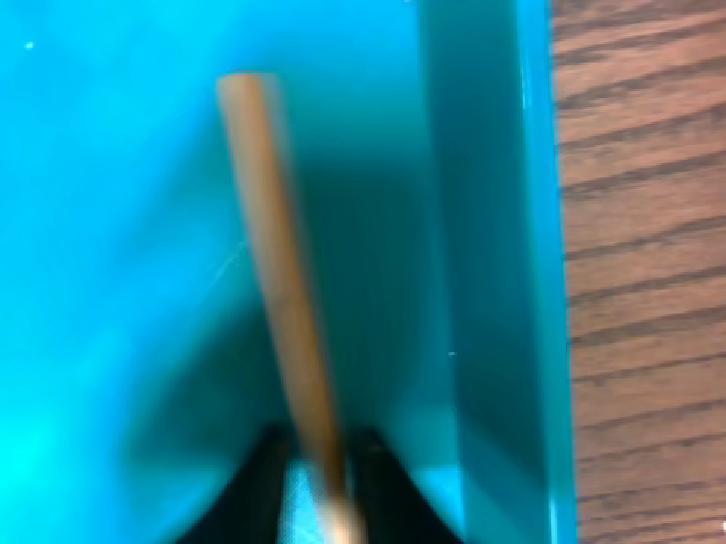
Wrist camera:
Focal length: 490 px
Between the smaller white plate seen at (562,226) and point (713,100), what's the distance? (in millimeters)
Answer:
No smaller white plate in view, so I can't say.
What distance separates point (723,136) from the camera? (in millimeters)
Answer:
95 millimetres
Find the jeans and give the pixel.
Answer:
I'd need a view that shows the jeans, and this one doesn't.
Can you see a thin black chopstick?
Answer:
nope
